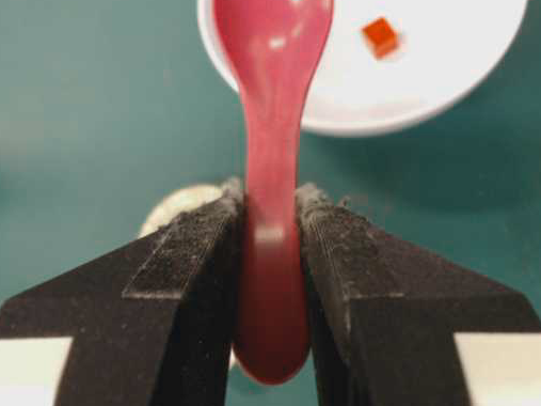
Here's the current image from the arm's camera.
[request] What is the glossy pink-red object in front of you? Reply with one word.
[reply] Spoon
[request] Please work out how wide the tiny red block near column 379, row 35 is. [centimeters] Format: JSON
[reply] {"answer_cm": 1.7}
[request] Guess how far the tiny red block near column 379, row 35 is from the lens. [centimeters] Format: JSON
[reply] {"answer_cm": 37.2}
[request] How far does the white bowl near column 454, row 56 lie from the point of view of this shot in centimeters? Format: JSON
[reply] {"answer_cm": 35.8}
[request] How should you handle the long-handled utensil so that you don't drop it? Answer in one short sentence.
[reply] Keep its handle gripped firmly between both fingers and move it smoothly.
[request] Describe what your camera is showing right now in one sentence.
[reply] Two dark gripper fingers hold a pink-red spoon over a dark green surface, with a white dish holding a small orange-red piece beyond it and a pale round object partly hidden beneath the gripper.
